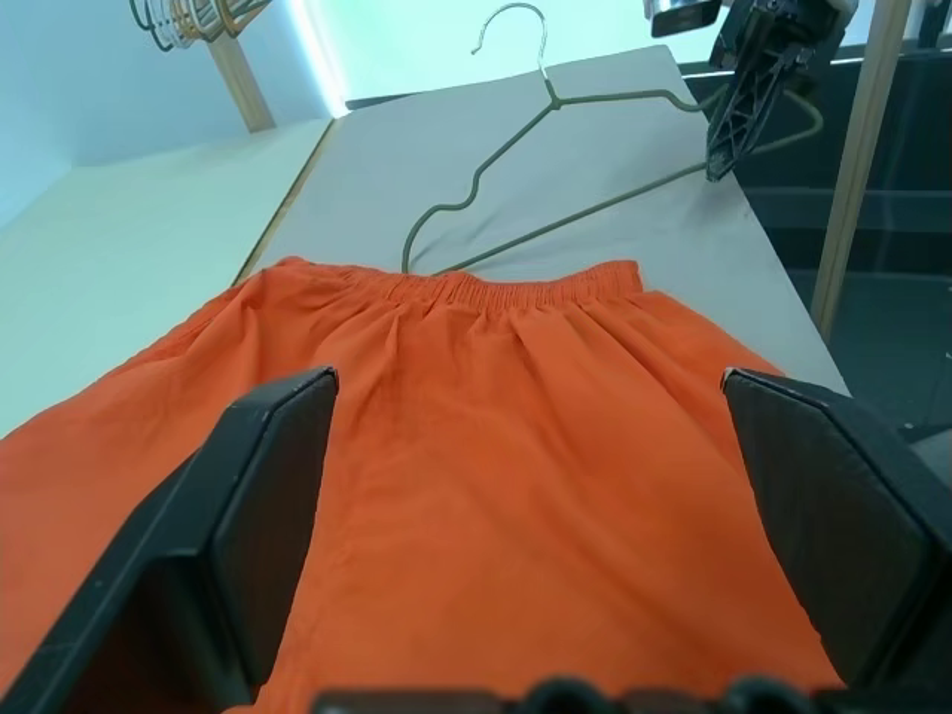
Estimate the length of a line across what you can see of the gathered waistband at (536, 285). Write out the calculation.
Real size ≈ 17.7 cm
Edge pixels: (367, 289), (640, 283)
Apparent size = sqrt((640 - 367)^2 + (289 - 283)^2) = 273 px
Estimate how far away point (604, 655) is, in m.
0.20
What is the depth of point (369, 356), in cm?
33.4
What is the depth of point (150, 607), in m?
0.06
